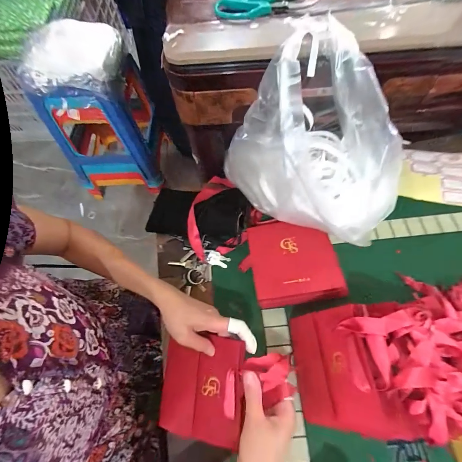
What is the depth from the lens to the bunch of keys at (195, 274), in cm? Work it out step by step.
Opposite edges: (179, 288), (226, 257)
Actual span parallel to the image plane ≈ 10.9 cm
Apparent span = √((226 - 179)² + (288 - 257)²) = 56 px
Focal length ≈ 260 px
Depth = focal length · actual span / apparent span = 260 · 10.9 / 56 = 50.6 cm
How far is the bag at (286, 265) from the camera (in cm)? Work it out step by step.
Opposite edges: (239, 265), (340, 265)
Actual span parallel to the image plane ≈ 18.3 cm
Apparent span = 340 - 239 = 101 px
Depth = focal length · actual span / apparent span = 260 · 18.3 / 101 = 47.1 cm
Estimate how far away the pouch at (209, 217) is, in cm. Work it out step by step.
Opposite edges: (154, 202), (248, 222)
Actual span parallel to the image plane ≈ 19.5 cm
Apparent span = √((248 - 154)² + (222 - 202)²) = 96 px
Depth = focal length · actual span / apparent span = 260 · 19.5 / 96 = 52.8 cm
